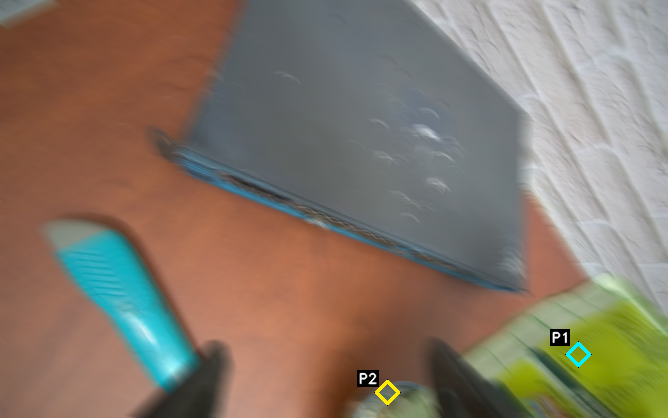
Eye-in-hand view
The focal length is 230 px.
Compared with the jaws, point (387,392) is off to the right.
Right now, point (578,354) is 17.8 cm from the gripper tips.
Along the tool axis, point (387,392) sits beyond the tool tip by 5.3 cm.
